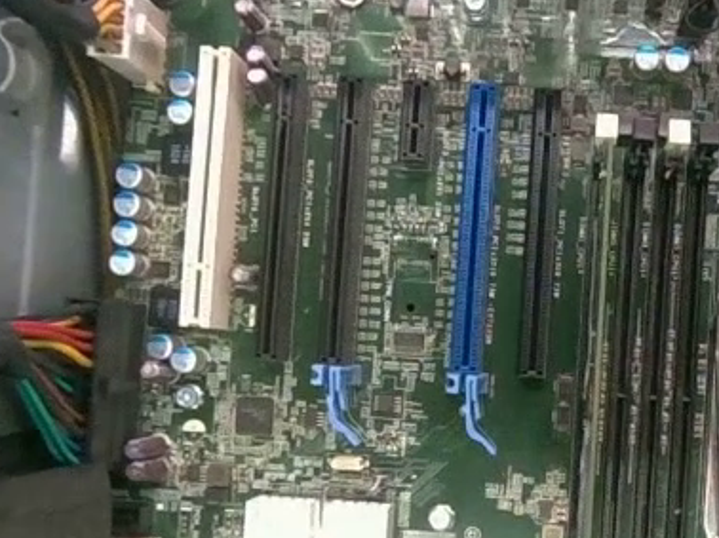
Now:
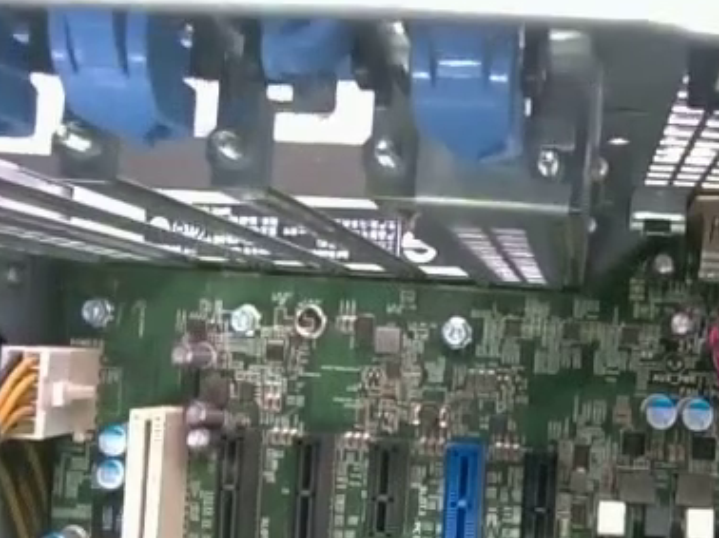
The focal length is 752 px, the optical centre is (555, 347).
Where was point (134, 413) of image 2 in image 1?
[203, 49]
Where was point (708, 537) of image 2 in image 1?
[686, 143]
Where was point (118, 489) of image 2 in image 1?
[187, 123]
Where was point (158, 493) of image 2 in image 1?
[223, 121]
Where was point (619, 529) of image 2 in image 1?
[613, 134]
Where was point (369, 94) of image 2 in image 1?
out of view
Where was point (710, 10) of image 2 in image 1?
out of view
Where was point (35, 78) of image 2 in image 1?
out of view
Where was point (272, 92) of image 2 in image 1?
out of view
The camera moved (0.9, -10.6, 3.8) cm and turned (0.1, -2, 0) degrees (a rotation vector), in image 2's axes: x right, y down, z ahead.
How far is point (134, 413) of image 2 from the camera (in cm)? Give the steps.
Match in image 1: (203, 49)
Lens distortion: small
With the camera's turn undone = (203, 49) rotated by (-0.1, 2, 0) degrees = (235, 55)
Parallax in y = 55 - 413 = -358 px
Pixels from centre = 55 - 347 = -292 px
Depth = (focal length × move down - pixels from centre × move ahead) / parallax = (752 × (-10.6) - (-292) × 3.8) / (-358) = (-7971.2 - (-1109.6)) / (-358) = -6861.6 / (-358) = 19.2 cm
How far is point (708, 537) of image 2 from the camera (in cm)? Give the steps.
Match in image 1: (686, 143)
Lens distortion: small
With the camera's turn undone = (686, 143) rotated by (-0.1, 2, 0) degrees = (713, 143)
Parallax in y = 143 - 537 = -394 px
Pixels from centre = 143 - 347 = -204 px
Depth = (focal length × move down - pixels from centre × move ahead) / parallax = (752 × (-10.6) - (-204) × 3.8) / (-394) = (-7971.2 - (-775.2)) / (-394) = -7196 / (-394) = 18.3 cm
